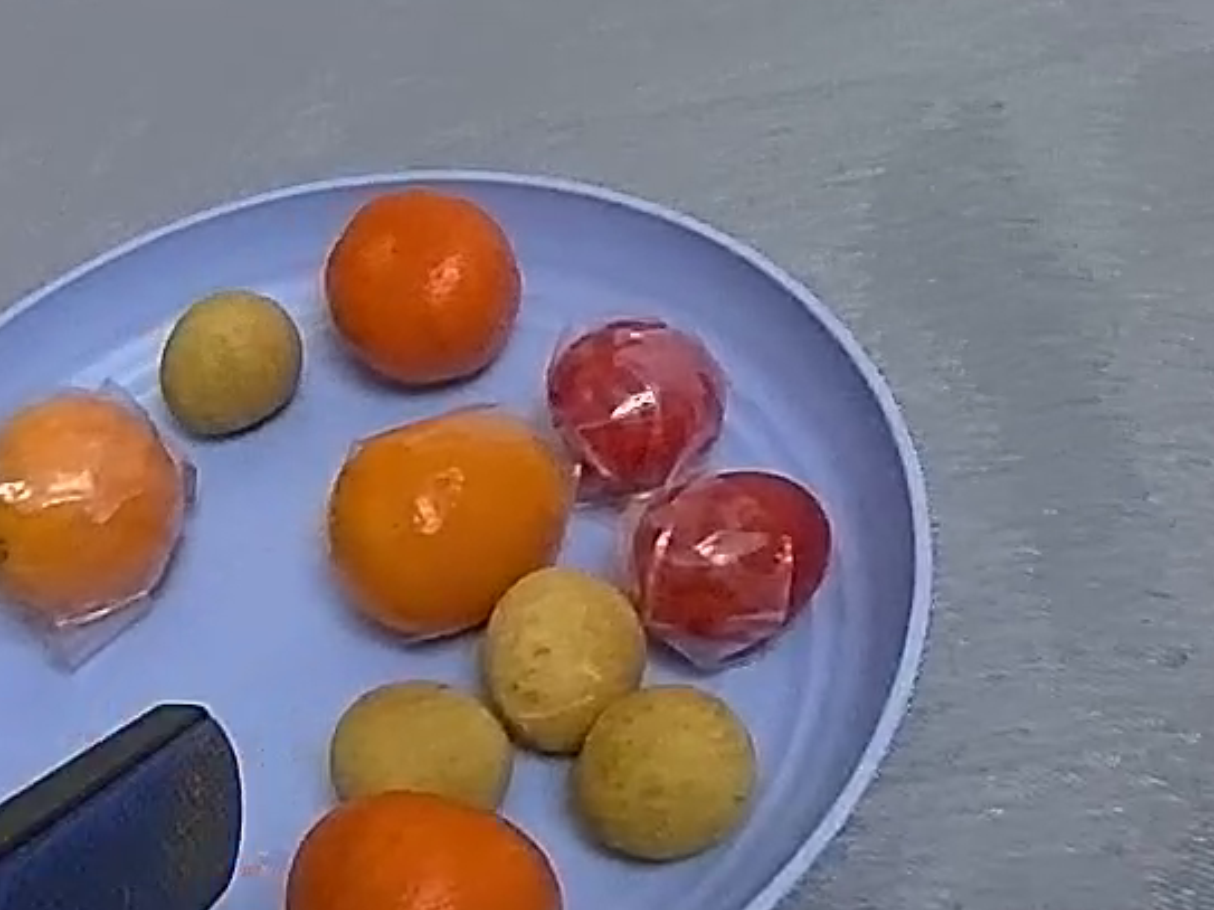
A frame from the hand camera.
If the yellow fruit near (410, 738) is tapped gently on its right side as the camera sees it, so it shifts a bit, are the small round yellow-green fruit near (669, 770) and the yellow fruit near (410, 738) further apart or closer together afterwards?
further apart
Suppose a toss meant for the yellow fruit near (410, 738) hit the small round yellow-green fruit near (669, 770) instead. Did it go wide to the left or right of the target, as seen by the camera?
right
